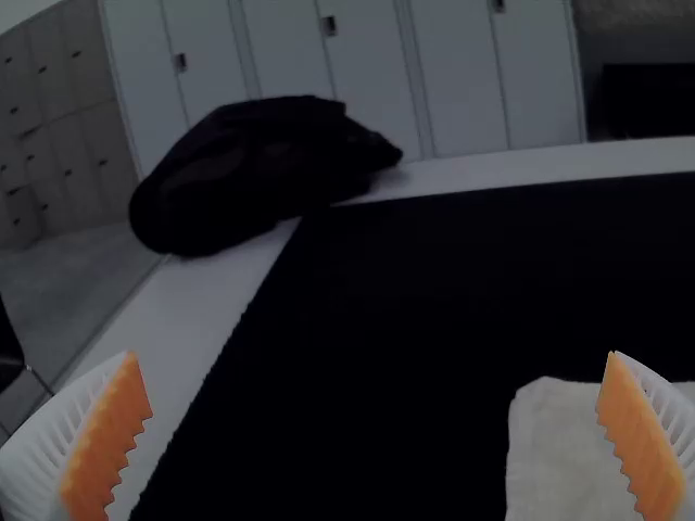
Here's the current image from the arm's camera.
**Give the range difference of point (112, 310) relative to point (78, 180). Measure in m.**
-1.26 meters

